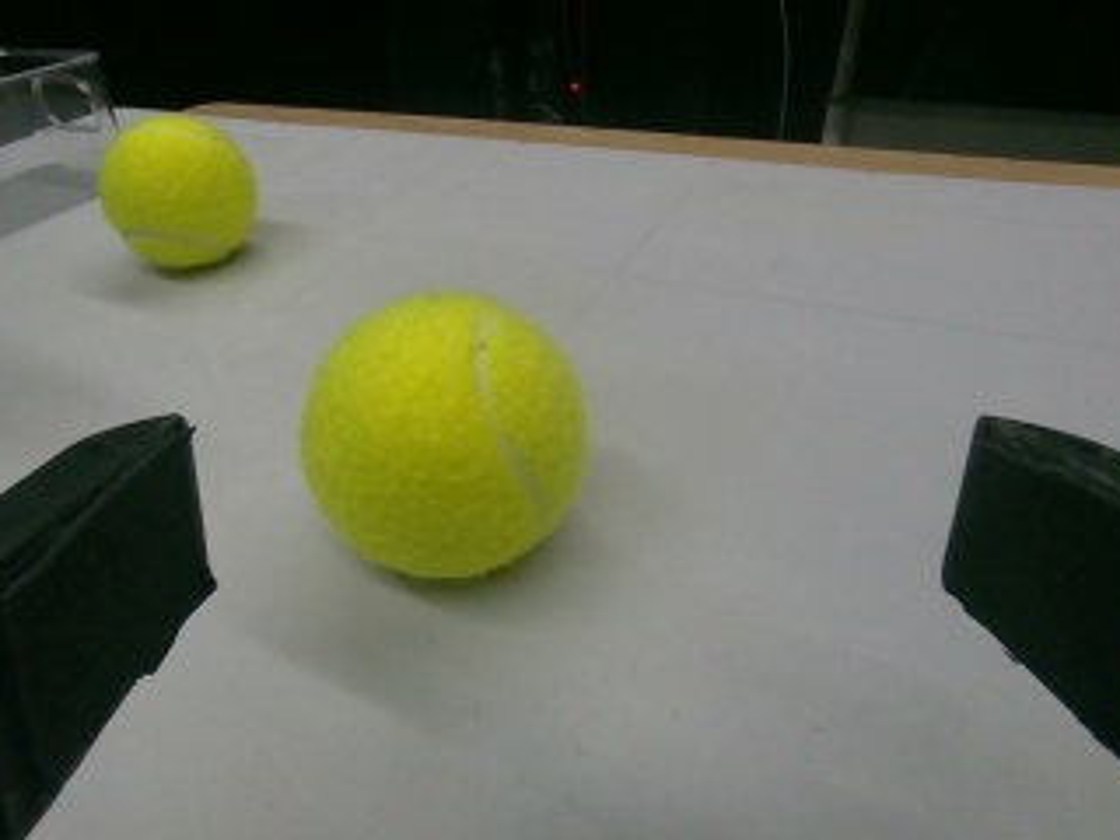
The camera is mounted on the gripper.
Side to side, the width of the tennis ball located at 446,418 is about 0.06m.
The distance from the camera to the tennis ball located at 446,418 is 0.15m.
